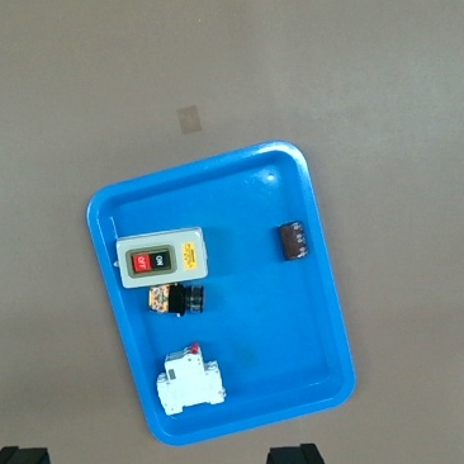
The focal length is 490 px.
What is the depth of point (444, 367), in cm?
63.1
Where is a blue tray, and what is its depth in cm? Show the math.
Pixel: (269, 325)
Endpoints: (190, 164), (256, 425)
Size in pixels = √((256 − 190)² + (425 − 164)²) = 269 px
True size ≈ 32.9 cm
Depth = focal length × true size / size in pixels = 490 × 32.9 / 269 = 59.9 cm
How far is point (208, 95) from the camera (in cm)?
58.3
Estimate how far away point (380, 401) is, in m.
0.64
